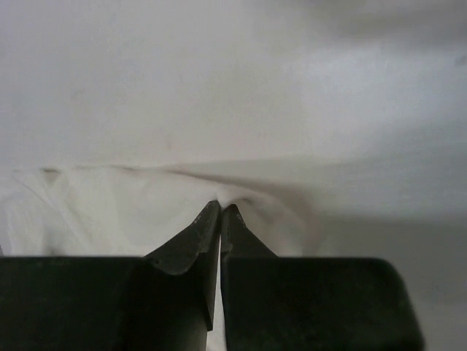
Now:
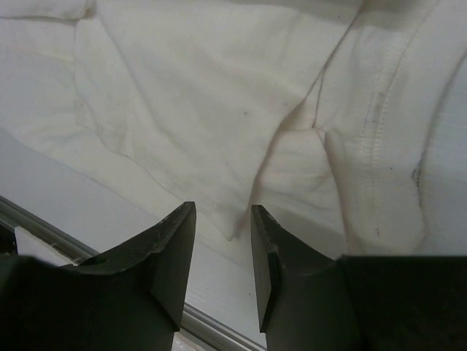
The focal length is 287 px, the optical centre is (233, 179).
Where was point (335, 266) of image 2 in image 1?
on the gripper
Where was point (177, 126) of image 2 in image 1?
hidden
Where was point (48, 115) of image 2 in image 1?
hidden
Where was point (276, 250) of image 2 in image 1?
on the gripper
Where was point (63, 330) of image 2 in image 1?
on the gripper
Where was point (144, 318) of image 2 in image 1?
on the gripper
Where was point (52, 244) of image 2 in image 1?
out of view
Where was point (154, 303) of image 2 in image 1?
on the gripper
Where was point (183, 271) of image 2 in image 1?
on the gripper
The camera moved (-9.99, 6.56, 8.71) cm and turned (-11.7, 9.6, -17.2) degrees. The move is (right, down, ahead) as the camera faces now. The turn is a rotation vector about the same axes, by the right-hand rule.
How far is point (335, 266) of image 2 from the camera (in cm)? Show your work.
Match in image 1: it moves with the camera, so can't triangulate
Depth by eye ~ 4.0 cm
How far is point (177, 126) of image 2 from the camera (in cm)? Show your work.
Match in image 1: hidden, so can't triangulate
Depth by eye ~ 21.2 cm
